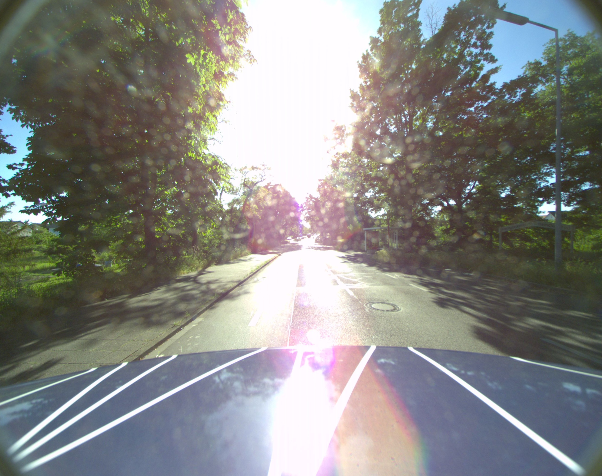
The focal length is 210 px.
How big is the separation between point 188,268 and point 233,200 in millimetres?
17294

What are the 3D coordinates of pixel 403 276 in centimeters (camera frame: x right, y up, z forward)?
(439, -157, 913)

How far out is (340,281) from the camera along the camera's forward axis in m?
8.01

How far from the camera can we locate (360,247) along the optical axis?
973 inches

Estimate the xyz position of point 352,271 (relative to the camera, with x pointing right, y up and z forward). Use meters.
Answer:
(2.53, -1.54, 10.54)

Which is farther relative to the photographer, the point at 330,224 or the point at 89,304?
the point at 330,224

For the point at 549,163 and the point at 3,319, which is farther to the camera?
the point at 549,163

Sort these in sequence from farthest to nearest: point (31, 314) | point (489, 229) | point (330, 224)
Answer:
point (330, 224), point (489, 229), point (31, 314)

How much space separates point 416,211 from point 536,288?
91.9 feet

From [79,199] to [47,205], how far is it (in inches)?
32.7

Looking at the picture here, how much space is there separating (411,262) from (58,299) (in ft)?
45.0

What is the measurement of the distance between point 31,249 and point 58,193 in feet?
18.9

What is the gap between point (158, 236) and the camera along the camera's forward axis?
1088 cm

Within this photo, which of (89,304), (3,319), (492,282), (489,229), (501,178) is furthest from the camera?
(489,229)

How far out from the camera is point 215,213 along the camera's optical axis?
11971 millimetres

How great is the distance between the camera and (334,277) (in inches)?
352

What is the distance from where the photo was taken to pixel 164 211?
11722mm

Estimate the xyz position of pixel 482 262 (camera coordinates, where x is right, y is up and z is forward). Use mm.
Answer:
(8637, -1053, 10116)

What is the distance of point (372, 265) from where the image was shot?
12.9 m

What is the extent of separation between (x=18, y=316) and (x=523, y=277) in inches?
519

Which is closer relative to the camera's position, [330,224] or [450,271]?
[450,271]

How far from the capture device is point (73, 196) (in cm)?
745

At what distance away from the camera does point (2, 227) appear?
9.45 metres
